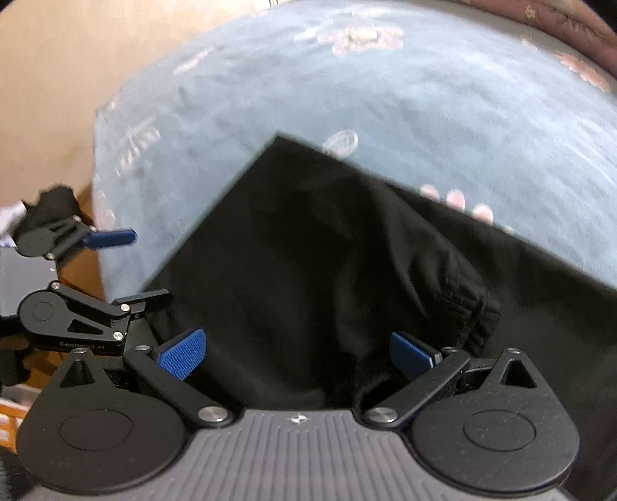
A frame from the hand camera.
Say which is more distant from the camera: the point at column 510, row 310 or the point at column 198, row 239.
the point at column 198, row 239
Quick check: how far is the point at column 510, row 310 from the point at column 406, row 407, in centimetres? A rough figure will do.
15cm
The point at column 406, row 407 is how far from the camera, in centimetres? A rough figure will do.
6cm
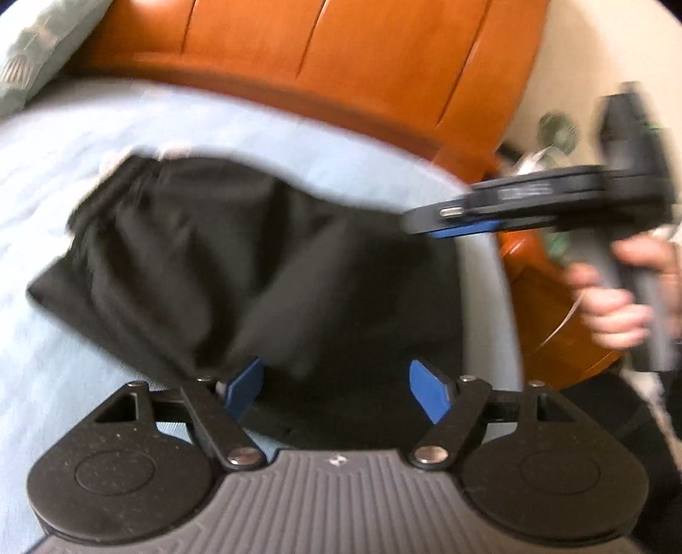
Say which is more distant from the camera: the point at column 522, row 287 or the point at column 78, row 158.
the point at column 522, row 287
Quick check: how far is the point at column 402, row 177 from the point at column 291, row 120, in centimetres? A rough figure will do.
20cm
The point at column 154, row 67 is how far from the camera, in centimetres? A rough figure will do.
41cm
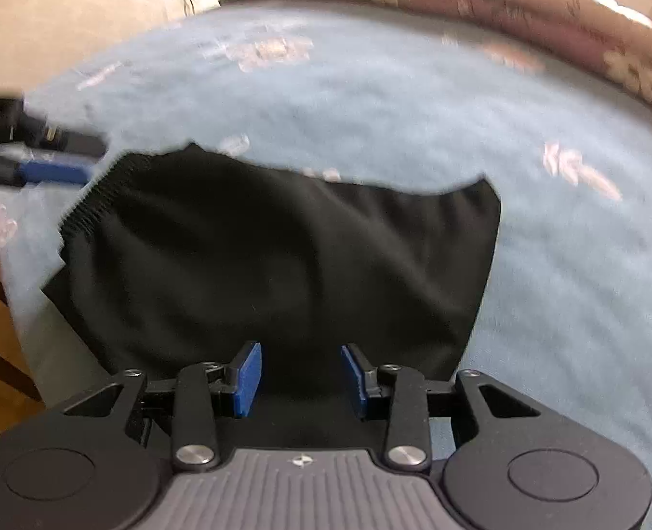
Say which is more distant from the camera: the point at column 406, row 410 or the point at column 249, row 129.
the point at column 249, row 129
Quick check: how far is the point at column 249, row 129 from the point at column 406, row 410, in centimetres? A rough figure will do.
39cm
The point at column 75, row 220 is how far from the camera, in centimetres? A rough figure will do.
26cm
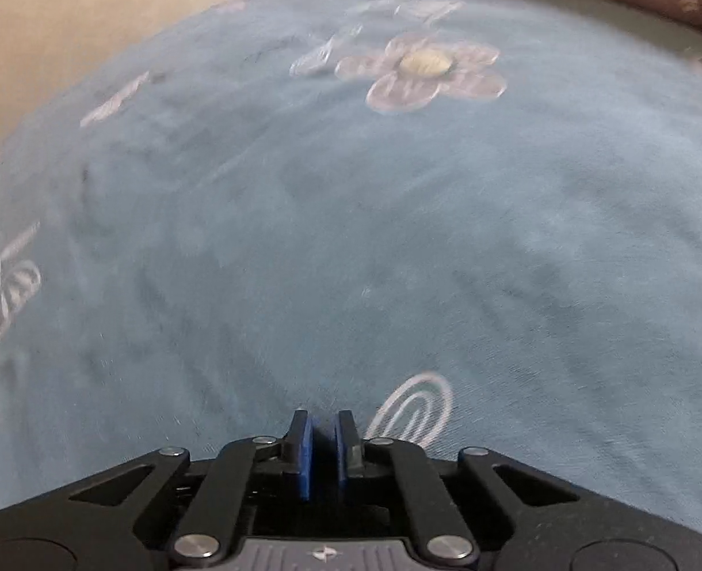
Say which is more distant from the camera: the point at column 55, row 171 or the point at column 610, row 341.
the point at column 55, row 171
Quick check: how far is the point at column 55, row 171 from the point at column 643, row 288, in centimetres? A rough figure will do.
60cm
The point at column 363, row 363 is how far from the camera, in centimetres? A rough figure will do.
20cm
